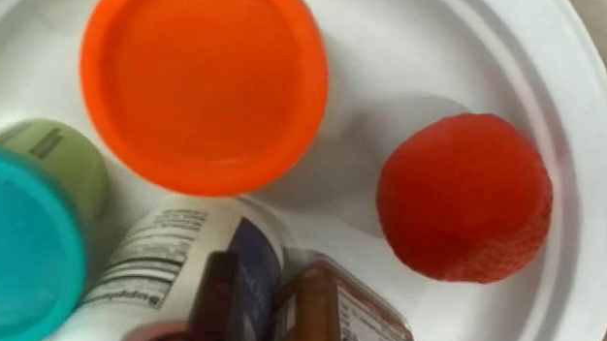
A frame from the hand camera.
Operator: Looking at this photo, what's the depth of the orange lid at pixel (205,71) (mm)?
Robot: 142
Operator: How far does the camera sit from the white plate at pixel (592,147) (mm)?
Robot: 186
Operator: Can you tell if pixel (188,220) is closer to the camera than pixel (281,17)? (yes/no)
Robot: No
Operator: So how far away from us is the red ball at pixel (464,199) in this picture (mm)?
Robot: 173
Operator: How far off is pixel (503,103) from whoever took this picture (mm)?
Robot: 191
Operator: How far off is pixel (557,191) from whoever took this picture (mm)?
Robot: 195
